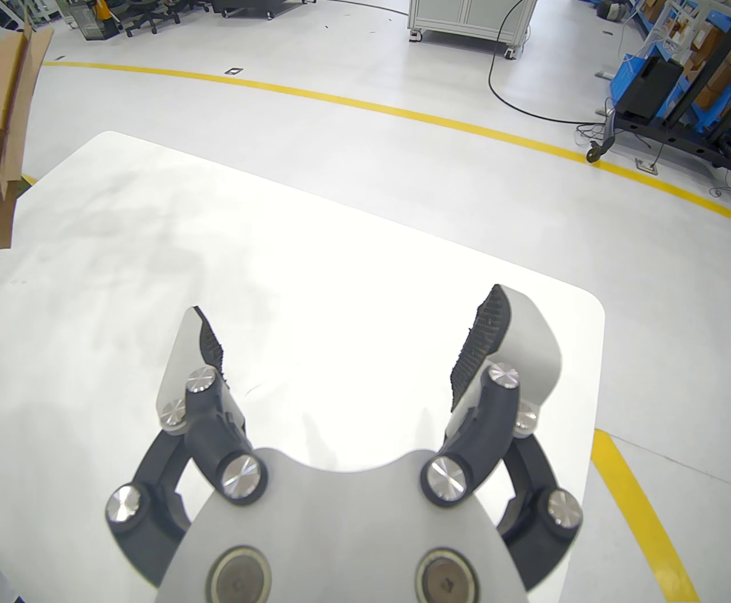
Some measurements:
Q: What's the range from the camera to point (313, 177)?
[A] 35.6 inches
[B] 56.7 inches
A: B
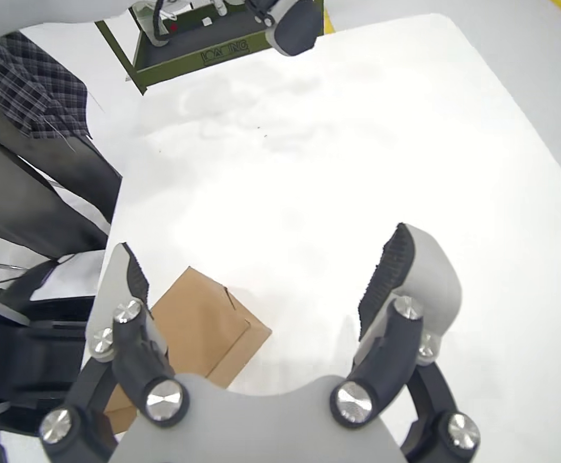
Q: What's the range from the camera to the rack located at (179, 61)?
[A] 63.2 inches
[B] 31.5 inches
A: B
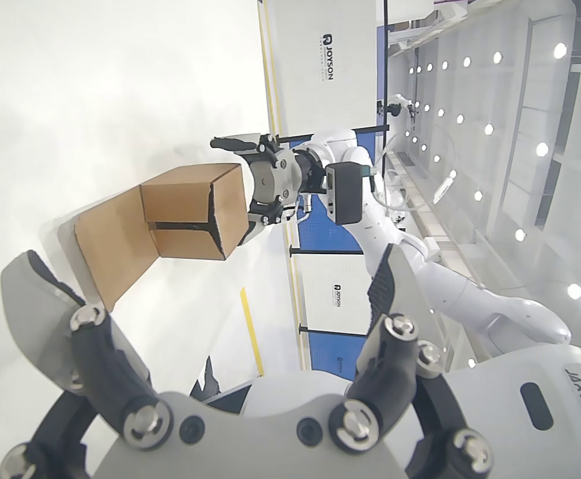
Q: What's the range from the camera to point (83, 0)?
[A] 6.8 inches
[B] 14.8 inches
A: A
